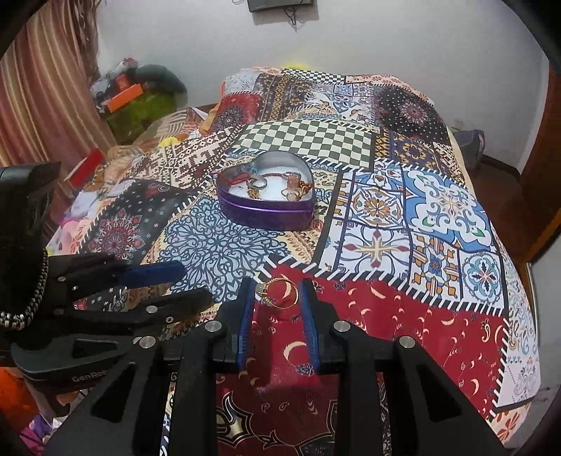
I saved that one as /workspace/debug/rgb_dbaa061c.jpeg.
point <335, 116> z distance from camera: 17.2 inches
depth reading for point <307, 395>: 3.5 inches
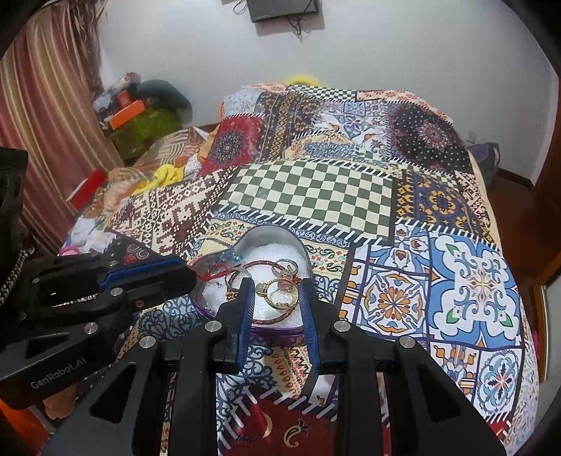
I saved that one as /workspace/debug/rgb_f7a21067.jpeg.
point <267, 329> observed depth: 5.1 inches
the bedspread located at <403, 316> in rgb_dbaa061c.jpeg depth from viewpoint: 5.3 inches
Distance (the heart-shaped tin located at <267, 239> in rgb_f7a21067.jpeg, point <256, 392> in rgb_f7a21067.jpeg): 5.0 inches
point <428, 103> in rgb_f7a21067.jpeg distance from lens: 18.8 inches
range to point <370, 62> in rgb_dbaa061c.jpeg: 37.5 inches
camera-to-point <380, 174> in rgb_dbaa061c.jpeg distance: 9.8 inches
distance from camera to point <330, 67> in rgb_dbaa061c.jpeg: 42.1 inches
